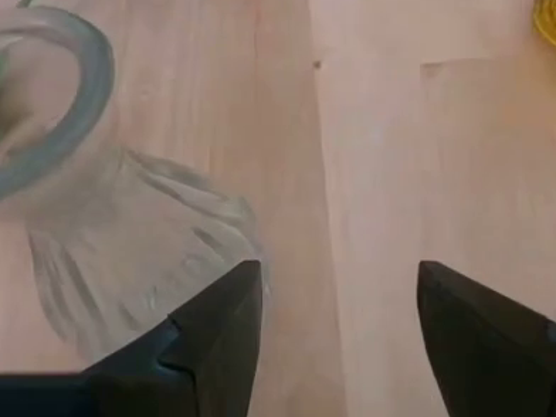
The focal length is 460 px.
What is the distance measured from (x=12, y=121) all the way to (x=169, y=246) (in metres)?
0.11

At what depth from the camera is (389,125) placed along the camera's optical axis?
19.0 centimetres

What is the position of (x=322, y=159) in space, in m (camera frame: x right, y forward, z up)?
(0.018, 0.186, 0.020)

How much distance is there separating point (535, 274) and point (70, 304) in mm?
165

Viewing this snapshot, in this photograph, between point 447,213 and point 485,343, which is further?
point 447,213

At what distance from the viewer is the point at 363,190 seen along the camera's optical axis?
0.18 metres

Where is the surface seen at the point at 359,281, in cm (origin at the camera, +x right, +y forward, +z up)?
(2.9, 16.0, -2.5)

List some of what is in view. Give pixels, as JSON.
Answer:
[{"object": "clear vase", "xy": [56, 186]}]

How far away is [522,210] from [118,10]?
22.3 centimetres

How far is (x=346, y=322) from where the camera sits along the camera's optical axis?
6.04 inches

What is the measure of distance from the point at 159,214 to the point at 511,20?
0.18m

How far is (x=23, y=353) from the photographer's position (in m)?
0.16

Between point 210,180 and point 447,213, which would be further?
point 210,180

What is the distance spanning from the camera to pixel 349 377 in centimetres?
14.5

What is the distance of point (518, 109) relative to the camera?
0.606ft

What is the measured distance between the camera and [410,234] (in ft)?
0.54

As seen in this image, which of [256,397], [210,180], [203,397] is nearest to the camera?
[203,397]

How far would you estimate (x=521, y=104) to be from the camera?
18.6 cm
